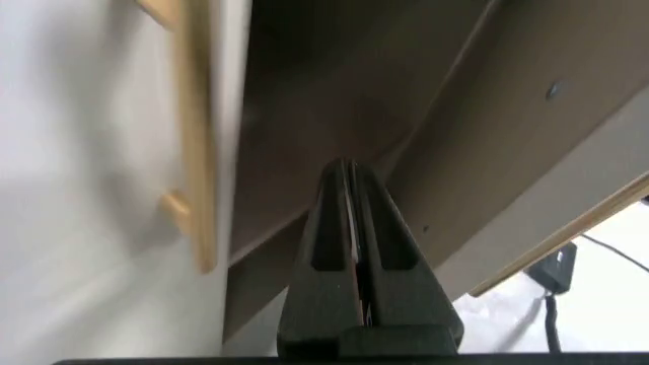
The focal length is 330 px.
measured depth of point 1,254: 10.4 centimetres
